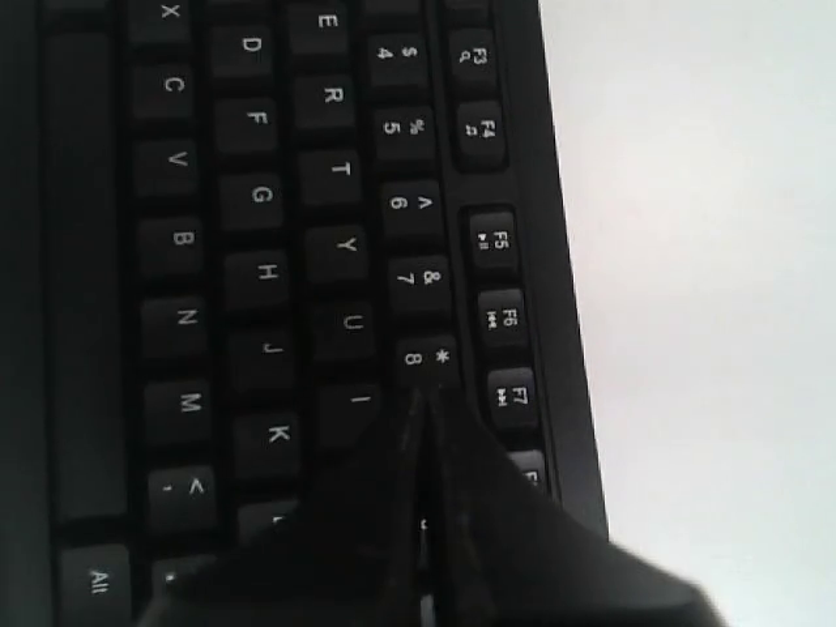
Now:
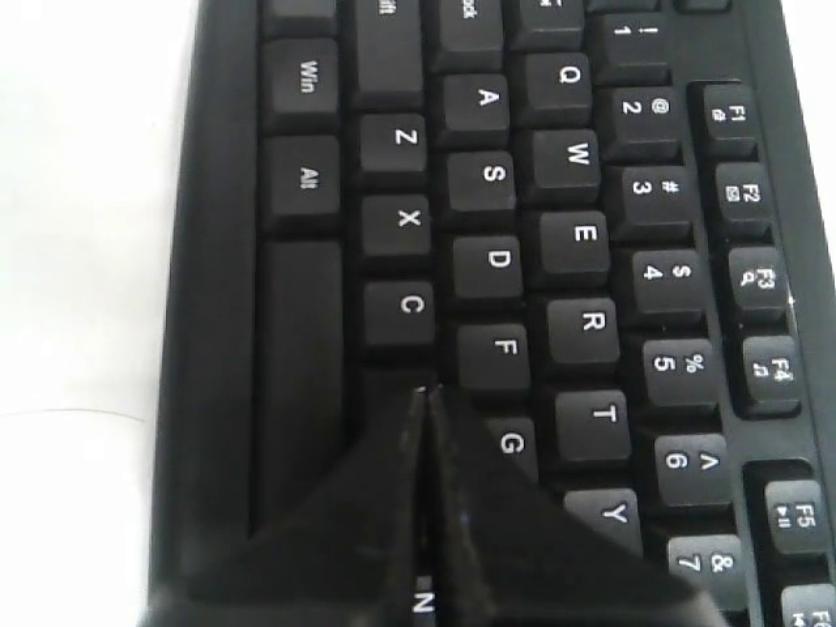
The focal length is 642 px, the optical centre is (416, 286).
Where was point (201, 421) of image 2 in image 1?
out of view
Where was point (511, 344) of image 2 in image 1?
[262, 114]
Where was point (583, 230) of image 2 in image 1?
[326, 17]
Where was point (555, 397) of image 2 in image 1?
[299, 156]
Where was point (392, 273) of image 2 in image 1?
[158, 58]
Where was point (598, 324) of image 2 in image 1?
[338, 96]
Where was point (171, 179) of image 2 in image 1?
out of view
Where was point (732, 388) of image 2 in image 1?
[451, 147]
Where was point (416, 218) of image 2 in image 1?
[177, 9]
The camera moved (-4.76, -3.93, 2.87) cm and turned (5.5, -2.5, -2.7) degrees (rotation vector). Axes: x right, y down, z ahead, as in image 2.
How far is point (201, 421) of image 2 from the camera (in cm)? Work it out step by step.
Same point in image 1: out of view, so can't triangulate
Estimated depth ≈ 12.8 cm
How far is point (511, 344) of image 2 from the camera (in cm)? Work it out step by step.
Same point in image 1: (262, 114)
Lens distortion: small
Without the rotation = (262, 114) rotated by (-5.5, 2.5, 2.7) degrees = (301, 174)
Disparity in x = 301 − 511 = -210 px
Pixels from centre = 301 − 416 = -115 px
Depth = (focal length × move right − pixels from centre × move ahead) ÷ disparity = (642 × (-4.76) − (-115) × 2.87) ÷ (-210) = (-3055.92 − (-330.05)) ÷ (-210) = -2725.87 ÷ (-210) = 13.0 cm
